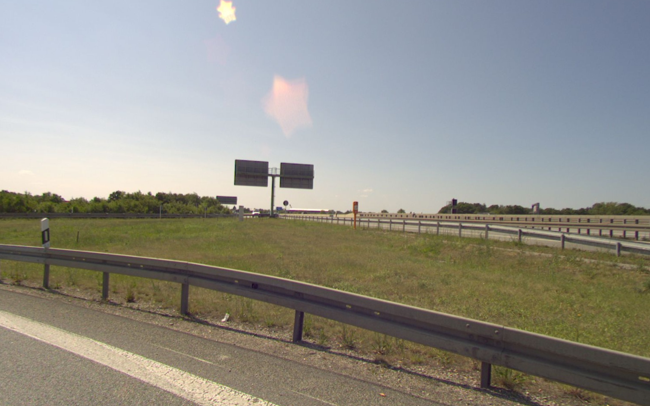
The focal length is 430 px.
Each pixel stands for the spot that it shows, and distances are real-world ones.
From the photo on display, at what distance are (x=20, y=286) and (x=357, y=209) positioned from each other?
78.9 ft

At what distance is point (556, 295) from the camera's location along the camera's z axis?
285 inches

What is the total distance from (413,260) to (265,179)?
62518 millimetres

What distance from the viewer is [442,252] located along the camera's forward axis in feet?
51.7

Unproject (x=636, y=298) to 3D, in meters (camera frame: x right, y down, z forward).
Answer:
(4.75, 1.42, 6.95)

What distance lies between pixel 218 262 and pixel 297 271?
2.68 metres

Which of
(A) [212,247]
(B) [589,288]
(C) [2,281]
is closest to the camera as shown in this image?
(B) [589,288]

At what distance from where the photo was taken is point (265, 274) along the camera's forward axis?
365 inches

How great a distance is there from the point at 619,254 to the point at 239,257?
423 inches

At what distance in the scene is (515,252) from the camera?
13727mm

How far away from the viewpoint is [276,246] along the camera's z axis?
16.4 meters

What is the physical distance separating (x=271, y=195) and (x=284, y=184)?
341cm

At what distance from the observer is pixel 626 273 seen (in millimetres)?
9910

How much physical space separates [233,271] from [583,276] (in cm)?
800

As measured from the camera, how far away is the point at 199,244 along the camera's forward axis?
17410 mm

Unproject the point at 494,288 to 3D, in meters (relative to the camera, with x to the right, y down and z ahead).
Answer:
(2.95, 1.45, 7.76)

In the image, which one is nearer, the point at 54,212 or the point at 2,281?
the point at 2,281

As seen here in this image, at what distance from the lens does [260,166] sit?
73.2 meters

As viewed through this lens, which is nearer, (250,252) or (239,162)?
(250,252)

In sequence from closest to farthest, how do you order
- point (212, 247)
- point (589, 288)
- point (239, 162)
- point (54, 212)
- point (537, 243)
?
1. point (589, 288)
2. point (212, 247)
3. point (537, 243)
4. point (54, 212)
5. point (239, 162)

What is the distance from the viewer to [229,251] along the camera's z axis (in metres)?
14.3

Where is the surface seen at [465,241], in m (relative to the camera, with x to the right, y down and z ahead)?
(5.87, 1.56, 18.61)
